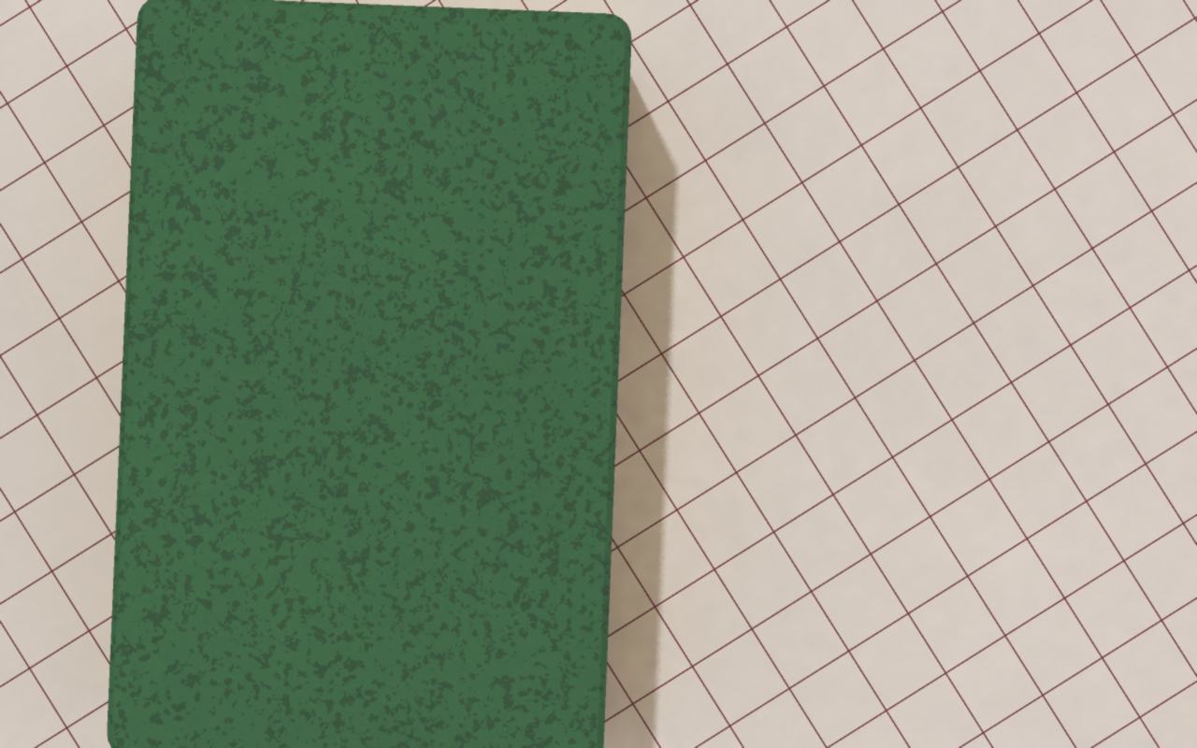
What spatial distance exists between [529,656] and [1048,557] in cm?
9.4

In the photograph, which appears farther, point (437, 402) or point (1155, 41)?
point (1155, 41)

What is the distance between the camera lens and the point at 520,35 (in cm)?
34.9

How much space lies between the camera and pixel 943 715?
388 mm

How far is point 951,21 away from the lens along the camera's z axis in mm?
389

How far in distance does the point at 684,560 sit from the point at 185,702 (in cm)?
8.7

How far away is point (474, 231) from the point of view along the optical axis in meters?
0.348

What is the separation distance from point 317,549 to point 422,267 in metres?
0.044

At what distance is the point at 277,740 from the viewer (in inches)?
13.67

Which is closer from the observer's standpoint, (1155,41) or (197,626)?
(197,626)

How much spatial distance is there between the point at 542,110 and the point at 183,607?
9.0 centimetres

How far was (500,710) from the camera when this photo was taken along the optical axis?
34.7cm

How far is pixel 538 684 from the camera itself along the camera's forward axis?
347 millimetres

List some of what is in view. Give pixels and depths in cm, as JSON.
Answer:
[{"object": "sponge", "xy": [368, 377], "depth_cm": 34.8}]

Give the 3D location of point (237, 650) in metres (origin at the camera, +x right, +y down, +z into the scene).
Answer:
(-0.053, 0.041, 0.347)

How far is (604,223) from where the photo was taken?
34.8cm

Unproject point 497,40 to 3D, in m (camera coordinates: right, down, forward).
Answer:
(-0.015, -0.049, 0.349)
